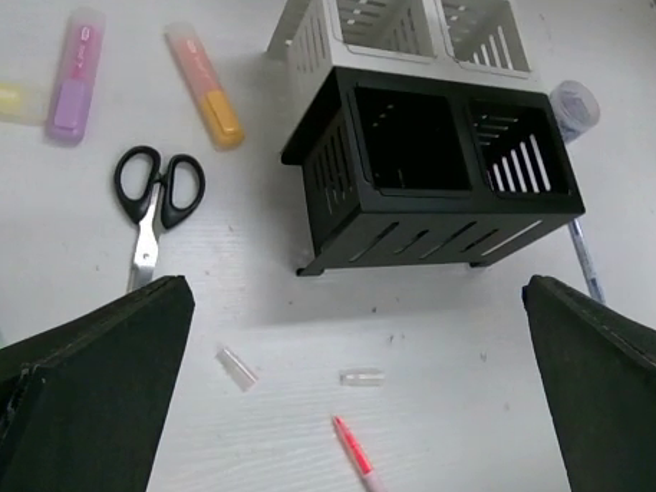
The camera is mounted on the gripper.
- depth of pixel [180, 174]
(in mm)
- Depth: 441 millimeters.
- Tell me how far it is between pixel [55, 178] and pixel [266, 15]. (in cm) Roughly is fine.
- I'd say 25 centimeters.
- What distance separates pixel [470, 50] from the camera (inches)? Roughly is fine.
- Roughly 20 inches from the viewpoint.
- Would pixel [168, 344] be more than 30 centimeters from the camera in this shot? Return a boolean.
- false
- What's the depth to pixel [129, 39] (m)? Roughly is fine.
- The depth is 0.47 meters.
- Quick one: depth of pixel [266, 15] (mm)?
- Looks like 527 millimeters.
